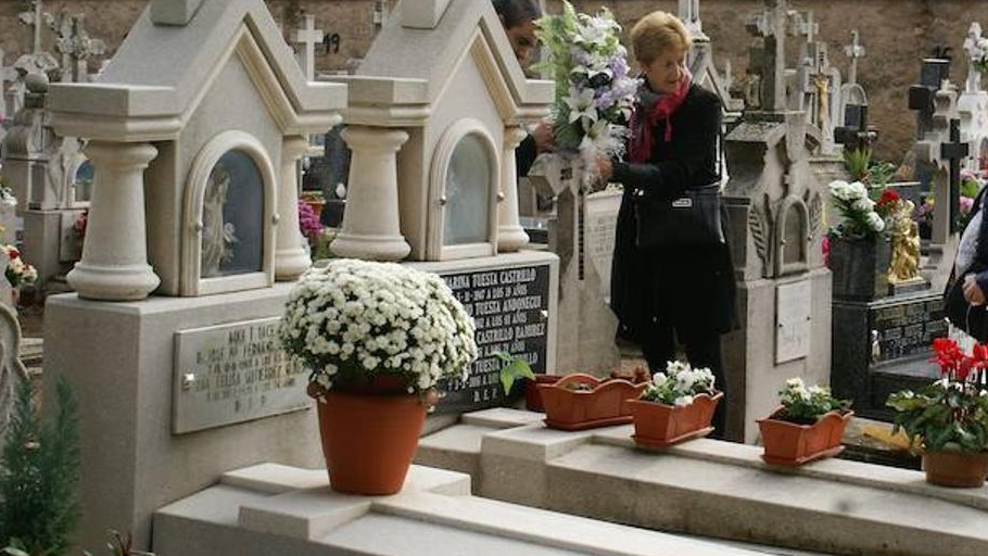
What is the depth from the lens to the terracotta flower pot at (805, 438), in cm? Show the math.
Edges: (758, 424), (852, 416)
Real size across the view ≈ 32.6 cm
Size in pixels = √((852 - 758)² + (424 - 416)²) = 94 px
Focal length ≈ 1890 px
Depth = focal length · real size / size in pixels = 1890 · 32.6 / 94 = 655.5 cm
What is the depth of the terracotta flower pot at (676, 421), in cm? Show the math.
Edges: (630, 404), (721, 400)
Real size across the view ≈ 33.0 cm
Size in pixels = √((721 - 630)² + (404 - 400)²) = 91 px
Depth = focal length · real size / size in pixels = 1890 · 33.0 / 91 = 685.4 cm
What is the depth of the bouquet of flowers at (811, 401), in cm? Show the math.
Edges: (779, 390), (850, 412)
Real size across the view ≈ 26.2 cm
Size in pixels = √((850 - 779)² + (412 - 390)²) = 74 px
Depth = focal length · real size / size in pixels = 1890 · 26.2 / 74 = 669.2 cm
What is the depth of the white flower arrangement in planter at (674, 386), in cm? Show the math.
Edges: (639, 395), (715, 379)
Real size across the view ≈ 28.4 cm
Size in pixels = √((715 - 639)² + (395 - 379)²) = 78 px
Depth = focal length · real size / size in pixels = 1890 · 28.4 / 78 = 688.2 cm
